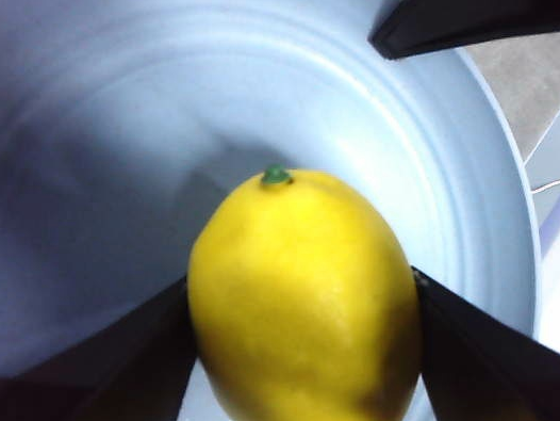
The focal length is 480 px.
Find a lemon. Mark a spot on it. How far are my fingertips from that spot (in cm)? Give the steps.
Where the fingertips would meet: at (304, 283), depth: about 13.3 cm
Lemon: at (305, 313), depth: about 10.0 cm
Forward = object depth - fingertip depth = 10.0 - 13.3 = -3.3 cm
Right of the fingertips: about 0.0 cm
Down from the fingertips: about 0.0 cm
Straight-line distance = sqrt(forward^2 + right^2 + down^2) = sqrt((-3.3)^2 + 0.0^2 + 0.0^2) = 3.3 cm
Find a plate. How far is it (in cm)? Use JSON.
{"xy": [142, 67], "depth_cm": 15.5}
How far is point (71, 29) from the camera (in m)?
0.136
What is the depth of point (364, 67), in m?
0.171
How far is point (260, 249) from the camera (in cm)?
10.4
